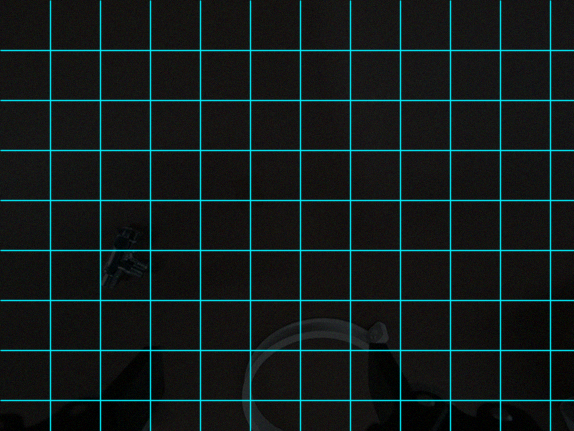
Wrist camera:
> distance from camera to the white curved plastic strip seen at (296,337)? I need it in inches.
13.4
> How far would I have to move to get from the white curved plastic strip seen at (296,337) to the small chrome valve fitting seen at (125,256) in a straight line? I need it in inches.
7.0
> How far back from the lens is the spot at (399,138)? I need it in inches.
12.3
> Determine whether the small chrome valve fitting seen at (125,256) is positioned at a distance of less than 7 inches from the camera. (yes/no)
no
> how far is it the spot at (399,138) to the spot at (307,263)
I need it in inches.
5.7
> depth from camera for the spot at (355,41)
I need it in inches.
11.4
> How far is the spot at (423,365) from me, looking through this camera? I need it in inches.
14.8
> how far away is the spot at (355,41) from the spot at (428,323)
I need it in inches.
11.1
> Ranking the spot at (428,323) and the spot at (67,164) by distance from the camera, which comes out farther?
spot at (428,323)
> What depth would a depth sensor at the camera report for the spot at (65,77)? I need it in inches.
11.4
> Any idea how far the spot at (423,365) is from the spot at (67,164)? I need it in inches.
16.0
